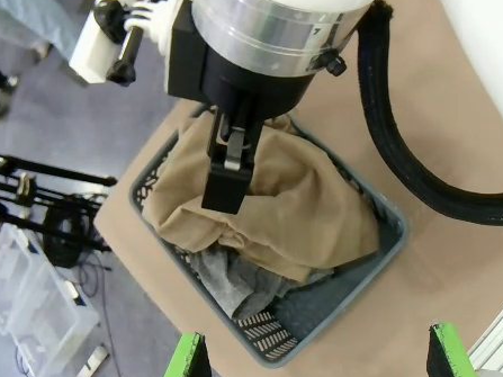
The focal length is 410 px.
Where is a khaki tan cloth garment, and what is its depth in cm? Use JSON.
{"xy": [304, 221], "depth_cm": 42.0}
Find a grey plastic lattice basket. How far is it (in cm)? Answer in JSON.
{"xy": [274, 335], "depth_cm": 49.6}
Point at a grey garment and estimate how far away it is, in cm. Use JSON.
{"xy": [241, 286], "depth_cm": 45.2}
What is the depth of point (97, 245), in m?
1.665
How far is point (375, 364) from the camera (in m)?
0.510
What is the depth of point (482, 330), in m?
0.477
